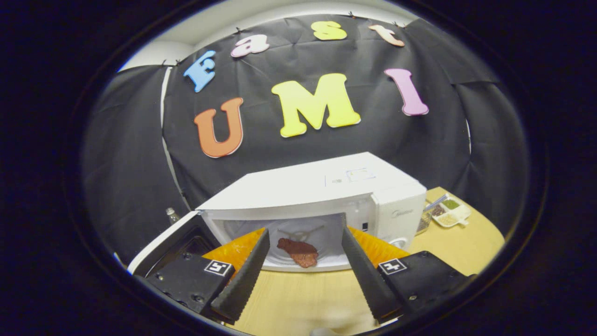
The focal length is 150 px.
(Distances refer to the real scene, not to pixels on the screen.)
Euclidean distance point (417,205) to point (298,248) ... 29.8 centimetres
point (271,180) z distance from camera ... 35.5 centimetres
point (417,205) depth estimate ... 14.9 centimetres
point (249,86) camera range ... 58.6 centimetres
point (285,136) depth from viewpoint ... 65.4 centimetres
